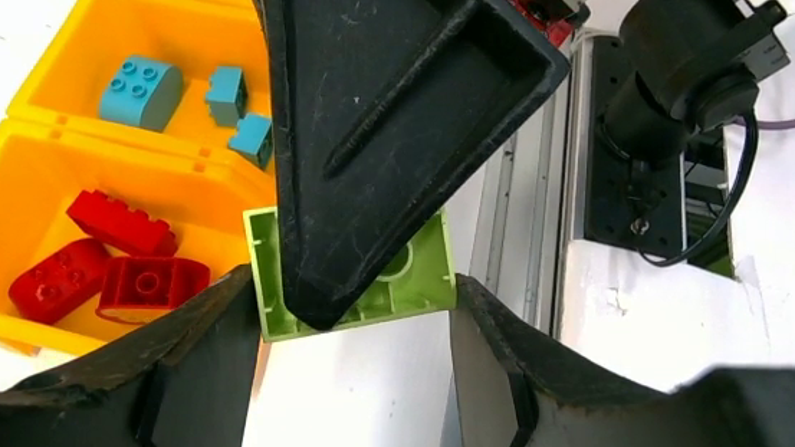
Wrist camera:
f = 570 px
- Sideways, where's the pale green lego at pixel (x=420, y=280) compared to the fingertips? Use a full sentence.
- Laterally, the pale green lego at pixel (x=420, y=280) lies away from the gripper tips by 1.6 cm to the right.
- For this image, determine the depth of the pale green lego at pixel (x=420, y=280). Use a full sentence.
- The estimated depth of the pale green lego at pixel (x=420, y=280) from the camera is 13.6 cm.
